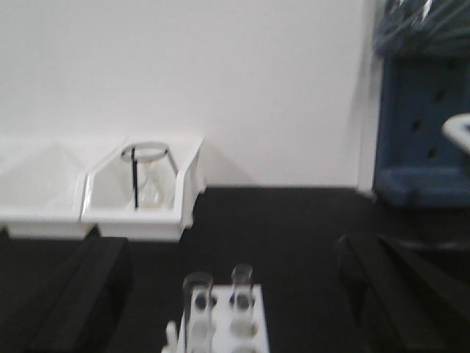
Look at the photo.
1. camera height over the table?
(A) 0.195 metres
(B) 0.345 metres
(B) 0.345 metres
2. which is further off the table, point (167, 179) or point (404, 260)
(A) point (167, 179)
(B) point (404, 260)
(B) point (404, 260)
